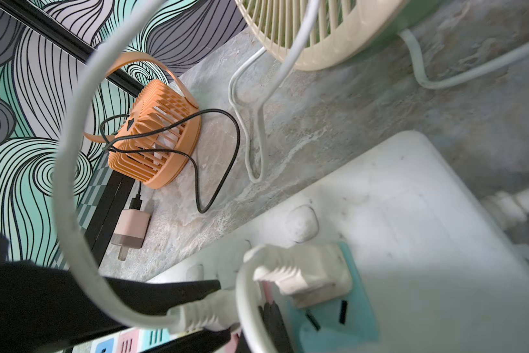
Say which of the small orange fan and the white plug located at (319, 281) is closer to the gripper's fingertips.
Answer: The white plug.
